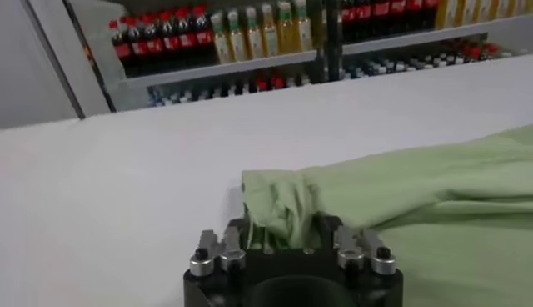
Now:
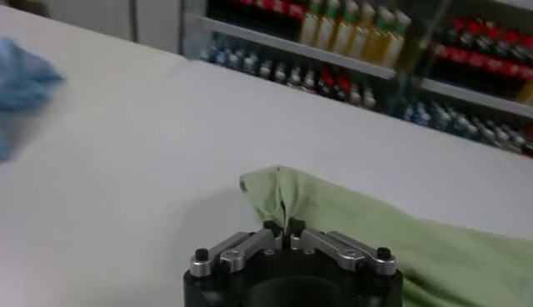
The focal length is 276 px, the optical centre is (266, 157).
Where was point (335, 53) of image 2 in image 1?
[256, 59]
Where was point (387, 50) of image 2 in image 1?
[300, 35]
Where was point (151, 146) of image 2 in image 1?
[26, 211]
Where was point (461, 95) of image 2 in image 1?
[385, 45]
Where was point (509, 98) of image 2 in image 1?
[428, 30]
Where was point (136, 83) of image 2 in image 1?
[24, 160]
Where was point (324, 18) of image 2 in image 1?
[231, 33]
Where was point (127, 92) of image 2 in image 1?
[11, 172]
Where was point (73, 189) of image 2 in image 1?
out of view
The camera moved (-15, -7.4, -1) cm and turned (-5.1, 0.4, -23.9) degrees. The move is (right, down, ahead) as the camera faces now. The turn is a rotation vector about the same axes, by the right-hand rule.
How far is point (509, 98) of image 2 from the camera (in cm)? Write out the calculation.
Match in image 1: (428, 30)
Lens distortion: small
Without the rotation = (428, 30) rotated by (5.1, -0.4, 23.9) degrees = (475, 80)
Parallax in x = 475 − 509 = -34 px
Pixels from centre = 475 − 266 = 209 px
Depth = (focal length × move right − pixels from centre × move ahead) / parallax = (276 × (-15) − 209 × (-1)) / (-34) = (-4140 − (-209)) / (-34) = -3931 / (-34) = 115.6 cm
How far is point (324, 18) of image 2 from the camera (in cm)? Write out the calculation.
Match in image 1: (231, 33)
Lens distortion: small
Without the rotation = (231, 33) rotated by (5.1, -0.4, 23.9) degrees = (288, -1)
Parallax in x = 288 − 324 = -36 px
Pixels from centre = 288 − 266 = 22 px
Depth = (focal length × move right − pixels from centre × move ahead) / parallax = (276 × (-15) − 22 × (-1)) / (-36) = (-4140 − (-22)) / (-36) = -4118 / (-36) = 114.4 cm
